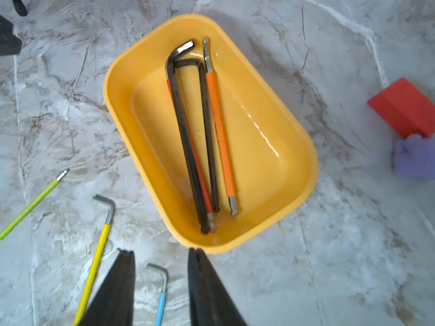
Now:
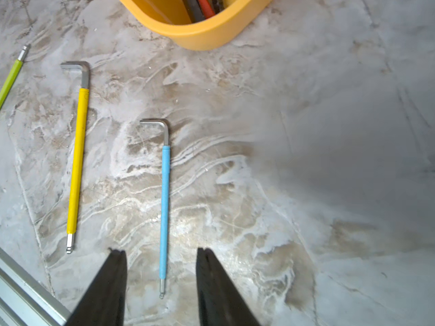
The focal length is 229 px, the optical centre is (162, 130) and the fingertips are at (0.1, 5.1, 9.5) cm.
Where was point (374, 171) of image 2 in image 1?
out of view
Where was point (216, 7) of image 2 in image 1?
[215, 207]
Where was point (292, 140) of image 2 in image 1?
[251, 316]
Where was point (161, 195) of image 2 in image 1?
out of view
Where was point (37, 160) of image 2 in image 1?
[52, 269]
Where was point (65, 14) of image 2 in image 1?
[103, 157]
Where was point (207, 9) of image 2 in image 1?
[209, 209]
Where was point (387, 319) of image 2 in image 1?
out of view
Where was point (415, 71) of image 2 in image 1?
[327, 291]
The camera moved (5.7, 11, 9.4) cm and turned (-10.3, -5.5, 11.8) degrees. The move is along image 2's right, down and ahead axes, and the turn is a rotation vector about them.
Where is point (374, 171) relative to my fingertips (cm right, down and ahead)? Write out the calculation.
Match in image 1: out of view, so can't triangulate
Estimated depth ≈ 15.5 cm
Right of the camera ≈ 14.4 cm
Down from the camera ≈ 2.6 cm
From the fingertips = (right, down, depth) - fingertips = (14.4, 2.6, 15.5) - (0.1, 5.1, 9.5) = (14.3, -2.5, 6.0) cm
Between the fingers? no
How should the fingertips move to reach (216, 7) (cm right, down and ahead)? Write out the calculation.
Match in image 1: (215, 207)
Lens distortion: small, but non-square pixels can throw off triangulation
Estimated depth ≈ 18.6 cm
Right of the camera ≈ 4.4 cm
Down from the camera ≈ -9.4 cm
From the fingertips = (right, down, depth) - fingertips = (4.4, -9.4, 18.6) - (0.1, 5.1, 9.5) = (4.3, -14.5, 9.1) cm
Between the fingers? no
